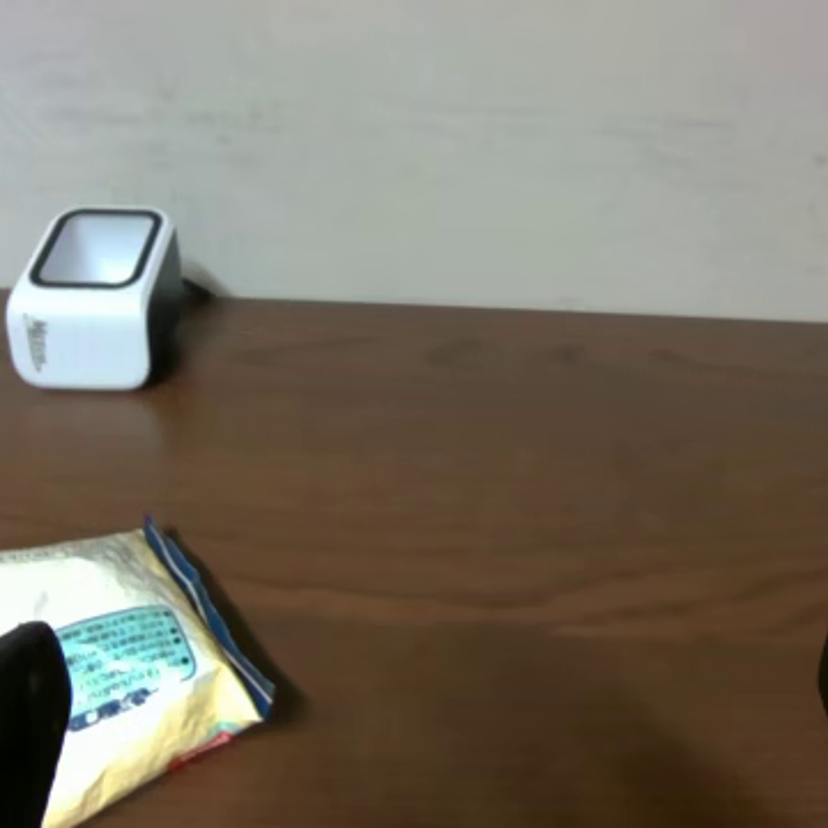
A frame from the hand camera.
Question: To tow the white barcode scanner toward the nearer side edge of the picture, do you pull it right? Return JSON.
Answer: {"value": "no"}

Question: Where would you grab the white barcode scanner, its right or left side, to pull it out toward the nearest side edge of the image? Return JSON.
Answer: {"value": "left"}

